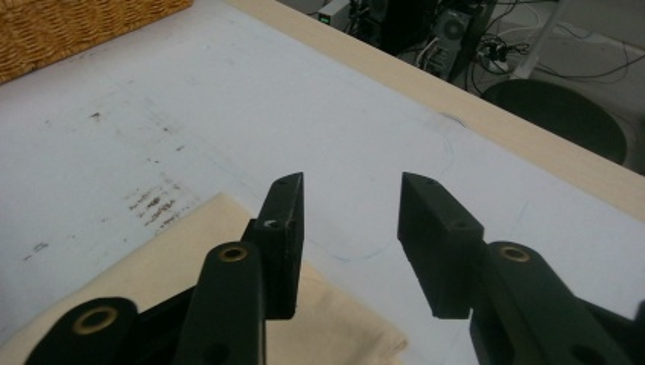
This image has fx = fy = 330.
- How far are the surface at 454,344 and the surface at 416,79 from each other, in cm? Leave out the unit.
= 31.0
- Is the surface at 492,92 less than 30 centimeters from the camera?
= no
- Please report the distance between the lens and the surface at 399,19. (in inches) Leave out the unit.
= 56.5
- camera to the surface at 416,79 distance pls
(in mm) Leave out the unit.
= 413
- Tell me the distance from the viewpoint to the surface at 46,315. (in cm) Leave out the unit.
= 20.9
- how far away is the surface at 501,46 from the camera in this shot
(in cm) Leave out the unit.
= 158.3
